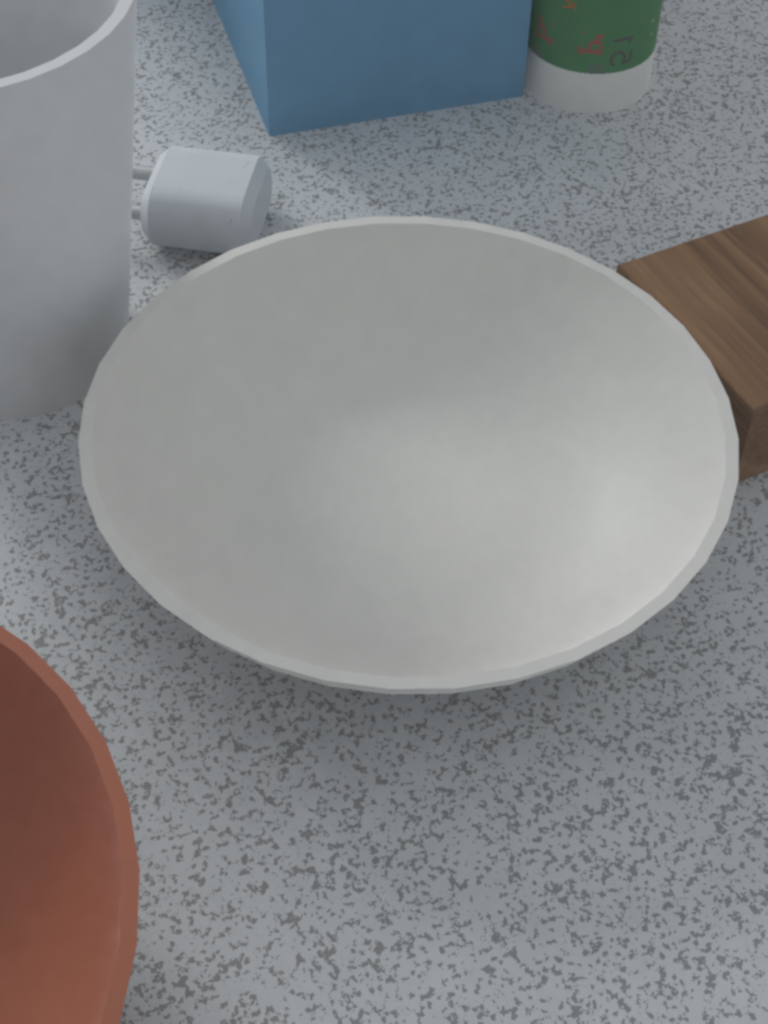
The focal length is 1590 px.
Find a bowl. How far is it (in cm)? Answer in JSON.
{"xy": [408, 454], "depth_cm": 41.4}
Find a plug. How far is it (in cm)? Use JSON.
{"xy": [203, 199], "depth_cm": 46.0}
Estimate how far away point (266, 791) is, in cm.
35.1
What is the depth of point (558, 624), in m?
0.368
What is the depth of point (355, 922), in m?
0.330
